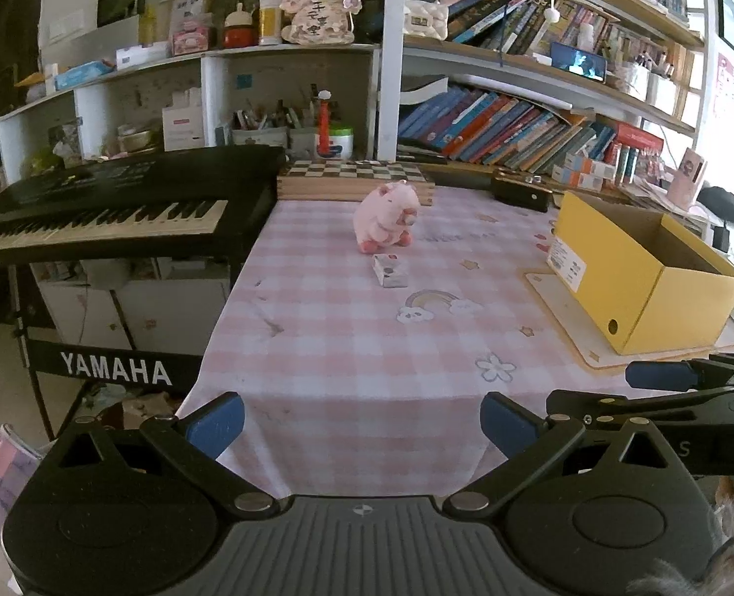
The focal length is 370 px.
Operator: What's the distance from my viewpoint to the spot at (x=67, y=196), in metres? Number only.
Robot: 0.60
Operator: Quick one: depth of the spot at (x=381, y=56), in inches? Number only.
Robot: 25
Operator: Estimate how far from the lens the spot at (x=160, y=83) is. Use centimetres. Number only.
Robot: 84
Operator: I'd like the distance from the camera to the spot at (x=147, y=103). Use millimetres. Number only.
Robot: 867
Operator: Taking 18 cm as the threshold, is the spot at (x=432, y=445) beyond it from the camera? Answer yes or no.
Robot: Yes.
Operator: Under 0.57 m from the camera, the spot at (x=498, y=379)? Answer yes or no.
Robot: Yes.
